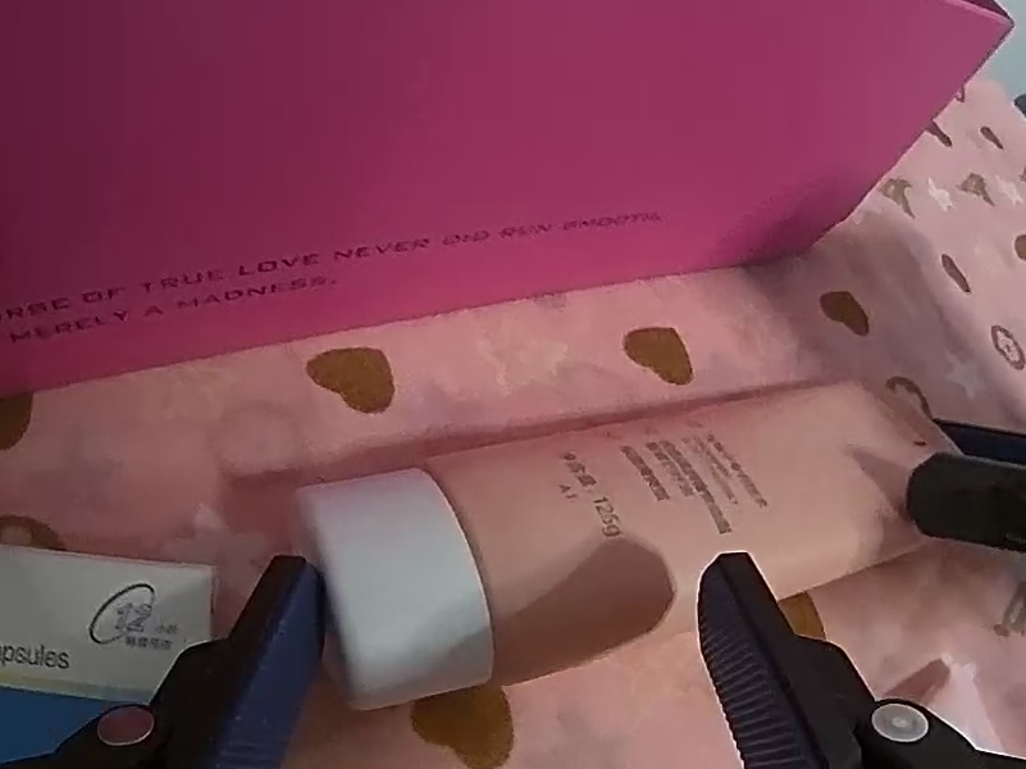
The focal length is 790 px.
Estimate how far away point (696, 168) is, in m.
0.176
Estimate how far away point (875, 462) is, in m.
0.161
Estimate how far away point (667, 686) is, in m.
0.150
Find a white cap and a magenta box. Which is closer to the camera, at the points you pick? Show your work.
White cap: at (407, 608), depth ≈ 11.4 cm
Magenta box: at (123, 12), depth ≈ 8.6 cm
Depths: 8.6 < 11.4
Closer to the camera: magenta box
